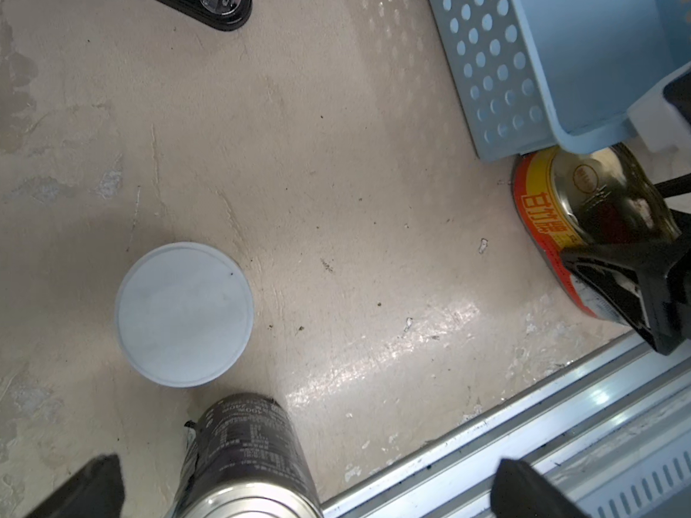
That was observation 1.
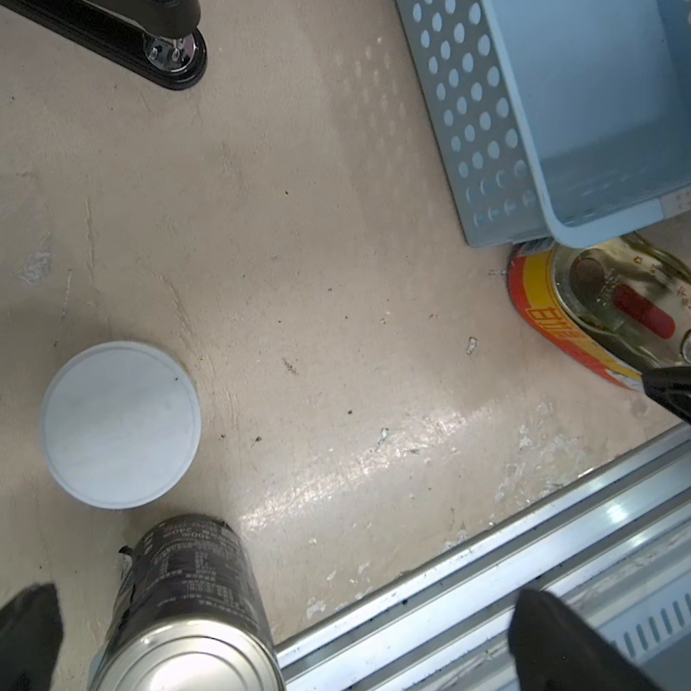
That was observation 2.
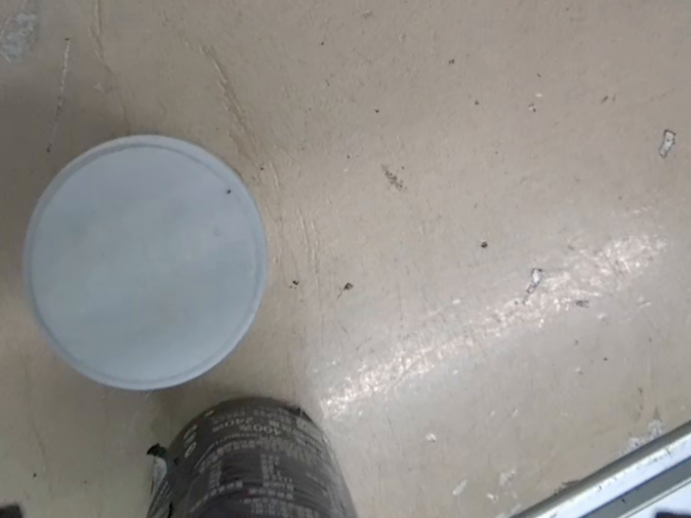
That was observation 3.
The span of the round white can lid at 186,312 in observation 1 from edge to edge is 65 millimeters.
